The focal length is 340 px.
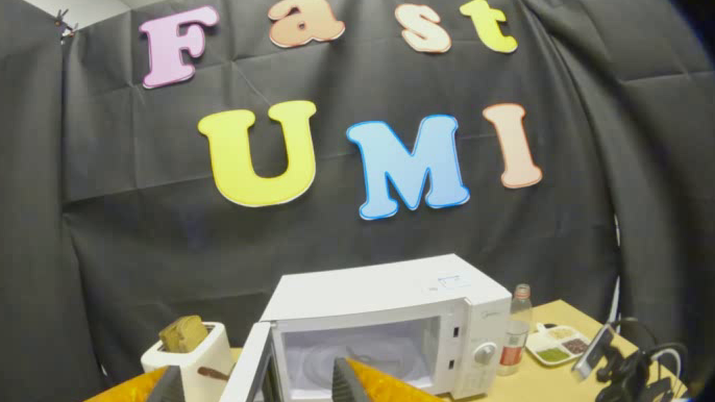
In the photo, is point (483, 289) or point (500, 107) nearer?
point (483, 289)

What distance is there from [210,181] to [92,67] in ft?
2.32

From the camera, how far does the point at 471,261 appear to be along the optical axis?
3.387 ft

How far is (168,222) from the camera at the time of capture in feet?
2.71

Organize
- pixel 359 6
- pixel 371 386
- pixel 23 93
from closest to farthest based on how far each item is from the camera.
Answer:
pixel 371 386, pixel 23 93, pixel 359 6

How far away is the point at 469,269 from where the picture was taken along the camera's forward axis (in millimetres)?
663

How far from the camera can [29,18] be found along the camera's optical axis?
59.7 cm

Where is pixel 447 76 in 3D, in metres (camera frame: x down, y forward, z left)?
(-0.476, 1.056, -0.339)

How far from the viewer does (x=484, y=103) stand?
3.517 feet

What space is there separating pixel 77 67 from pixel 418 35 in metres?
1.24

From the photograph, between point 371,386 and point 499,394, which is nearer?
point 371,386

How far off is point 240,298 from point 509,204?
91.4 cm

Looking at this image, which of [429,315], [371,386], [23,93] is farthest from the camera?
[23,93]

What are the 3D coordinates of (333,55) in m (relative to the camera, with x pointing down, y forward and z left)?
(-0.532, 0.990, 0.048)

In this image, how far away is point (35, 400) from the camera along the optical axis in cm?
40.8

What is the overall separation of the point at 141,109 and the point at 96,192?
334 mm

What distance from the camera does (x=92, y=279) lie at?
2.427 ft

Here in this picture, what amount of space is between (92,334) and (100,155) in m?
0.68

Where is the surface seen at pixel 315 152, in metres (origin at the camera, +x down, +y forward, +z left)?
(-0.160, 0.958, 0.119)

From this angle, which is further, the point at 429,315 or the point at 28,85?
the point at 28,85

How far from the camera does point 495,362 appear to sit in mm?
520

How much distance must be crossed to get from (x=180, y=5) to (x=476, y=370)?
59.93 inches

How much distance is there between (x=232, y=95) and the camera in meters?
0.92
